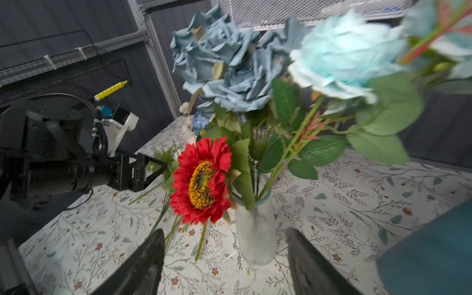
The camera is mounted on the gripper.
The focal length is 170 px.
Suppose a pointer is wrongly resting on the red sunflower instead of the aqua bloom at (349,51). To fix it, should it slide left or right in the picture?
Right

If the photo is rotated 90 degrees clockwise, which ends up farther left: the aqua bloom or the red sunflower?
The red sunflower

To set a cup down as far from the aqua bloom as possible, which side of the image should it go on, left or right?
Left

